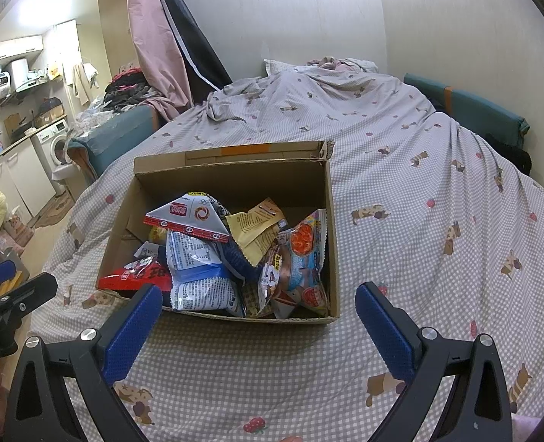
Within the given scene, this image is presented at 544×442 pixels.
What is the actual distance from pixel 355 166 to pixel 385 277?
303mm

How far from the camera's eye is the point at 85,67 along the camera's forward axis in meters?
1.740

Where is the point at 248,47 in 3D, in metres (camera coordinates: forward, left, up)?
(1.264, 0.142, 1.168)

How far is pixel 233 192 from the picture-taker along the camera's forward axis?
13.27 inches

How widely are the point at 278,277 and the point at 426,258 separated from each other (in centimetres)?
22.8

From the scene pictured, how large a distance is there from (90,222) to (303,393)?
545 millimetres

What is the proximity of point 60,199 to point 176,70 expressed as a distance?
201.5 centimetres

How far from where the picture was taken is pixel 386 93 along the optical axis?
2.942 feet

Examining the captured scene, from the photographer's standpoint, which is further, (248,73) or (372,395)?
(248,73)

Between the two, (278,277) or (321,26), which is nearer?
(278,277)

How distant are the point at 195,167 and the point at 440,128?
702 mm

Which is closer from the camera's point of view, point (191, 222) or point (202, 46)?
point (191, 222)

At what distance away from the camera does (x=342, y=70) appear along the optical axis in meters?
1.157

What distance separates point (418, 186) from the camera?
1.356ft

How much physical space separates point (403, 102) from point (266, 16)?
43.59 inches

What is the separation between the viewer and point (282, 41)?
4.134 ft

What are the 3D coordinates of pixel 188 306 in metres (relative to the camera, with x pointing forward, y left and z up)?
(0.209, 0.081, -0.084)

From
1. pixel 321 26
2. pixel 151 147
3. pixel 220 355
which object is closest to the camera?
pixel 220 355

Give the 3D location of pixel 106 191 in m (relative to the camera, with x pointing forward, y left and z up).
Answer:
(0.465, 0.401, 0.071)

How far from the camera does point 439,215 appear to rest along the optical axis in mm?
338

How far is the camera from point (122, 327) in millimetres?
69

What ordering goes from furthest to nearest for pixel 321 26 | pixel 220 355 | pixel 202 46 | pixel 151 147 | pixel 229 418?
pixel 321 26 → pixel 202 46 → pixel 151 147 → pixel 220 355 → pixel 229 418

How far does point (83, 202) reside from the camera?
0.436 metres
